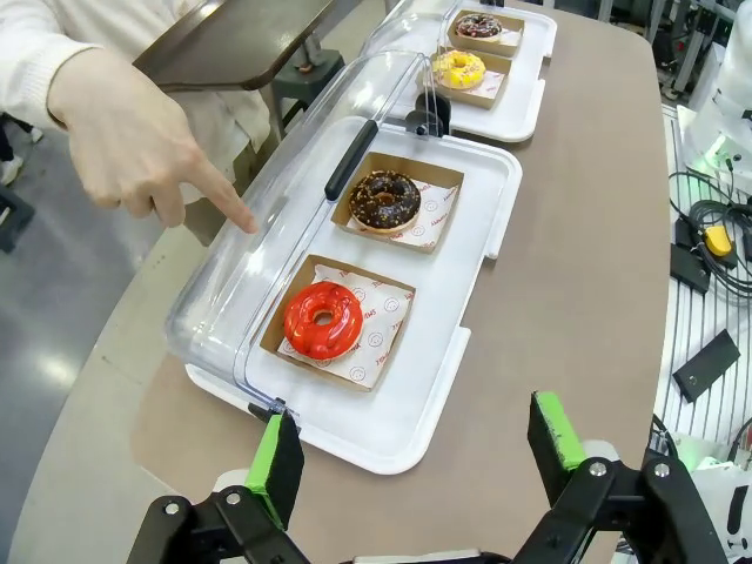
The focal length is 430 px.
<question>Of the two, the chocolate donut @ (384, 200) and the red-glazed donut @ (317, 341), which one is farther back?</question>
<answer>Depth comparison of the chocolate donut @ (384, 200) and the red-glazed donut @ (317, 341): the farther is the chocolate donut.</answer>
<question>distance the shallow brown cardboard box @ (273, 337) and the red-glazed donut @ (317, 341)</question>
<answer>The 3D distance between the shallow brown cardboard box @ (273, 337) and the red-glazed donut @ (317, 341) comes to 0.062 metres.</answer>
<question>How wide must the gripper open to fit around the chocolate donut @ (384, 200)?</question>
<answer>Side to side, the width of the chocolate donut @ (384, 200) is about 0.091 metres.</answer>
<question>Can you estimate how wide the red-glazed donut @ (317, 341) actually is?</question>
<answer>Side to side, the width of the red-glazed donut @ (317, 341) is about 0.087 metres.</answer>
